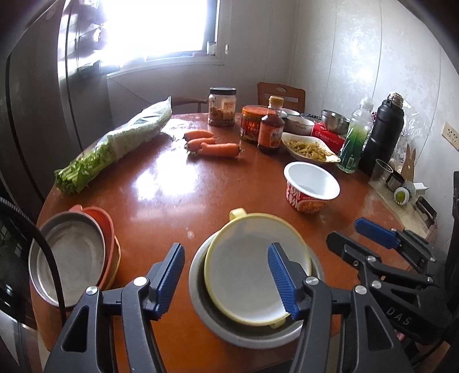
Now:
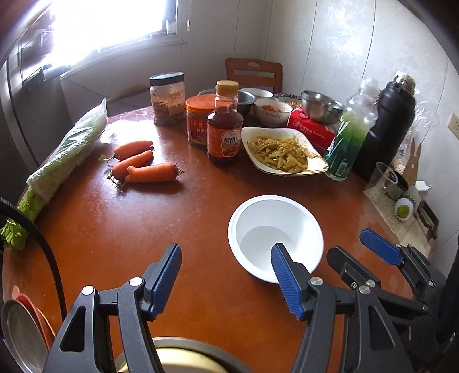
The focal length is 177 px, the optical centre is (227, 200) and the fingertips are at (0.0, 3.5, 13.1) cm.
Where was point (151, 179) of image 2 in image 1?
[219, 154]
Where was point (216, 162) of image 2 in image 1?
[263, 151]
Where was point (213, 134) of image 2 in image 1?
[265, 129]
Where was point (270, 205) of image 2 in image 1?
[304, 168]
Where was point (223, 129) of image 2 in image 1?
[272, 127]
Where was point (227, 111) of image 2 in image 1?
[275, 115]
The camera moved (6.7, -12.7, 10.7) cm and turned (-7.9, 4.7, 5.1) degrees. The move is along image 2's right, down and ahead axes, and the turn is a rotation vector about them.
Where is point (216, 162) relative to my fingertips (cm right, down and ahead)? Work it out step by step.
Same point in image 1: (263, 151)
Lens distortion: too large to triangulate
Depth by eye ≈ 32.5 cm
Right of the camera ≈ -2.2 cm
Down from the camera ≈ -7.1 cm
From the fingertips = (right, down, depth) − fingertips = (-2.2, -7.1, 32.5) − (0.0, 3.5, 13.1) = (-2.2, -10.6, 19.4) cm
Between the fingers? no
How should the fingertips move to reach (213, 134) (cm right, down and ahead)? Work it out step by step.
Same point in image 1: (265, 129)
Lens distortion: too large to triangulate
Depth by eye ≈ 28.2 cm
Right of the camera ≈ -2.4 cm
Down from the camera ≈ -11.2 cm
From the fingertips = (right, down, depth) − fingertips = (-2.4, -11.2, 28.2) − (0.0, 3.5, 13.1) = (-2.4, -14.7, 15.1) cm
Between the fingers? no
